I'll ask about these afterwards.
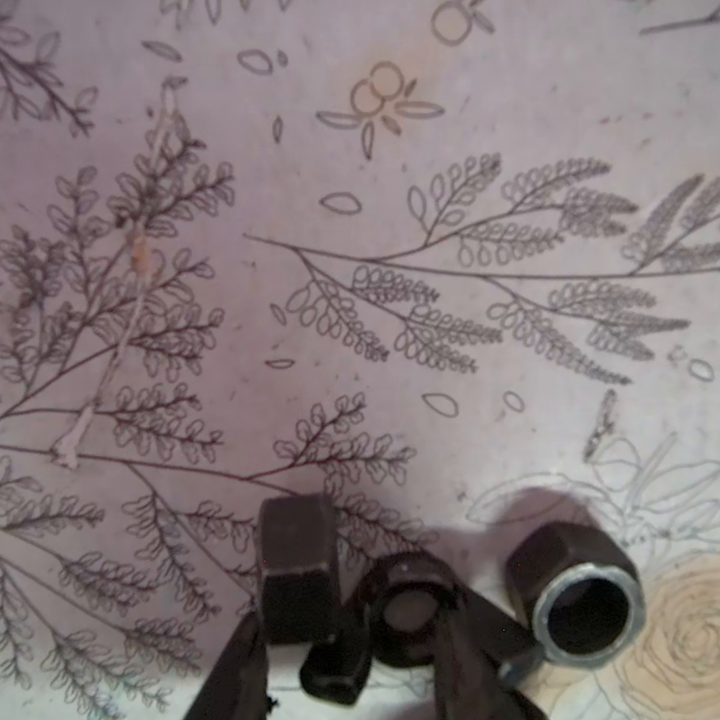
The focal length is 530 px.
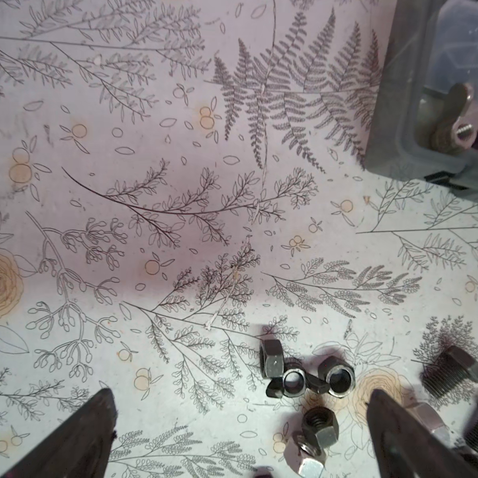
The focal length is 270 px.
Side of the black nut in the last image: right.
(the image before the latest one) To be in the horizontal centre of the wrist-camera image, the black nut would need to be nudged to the left.
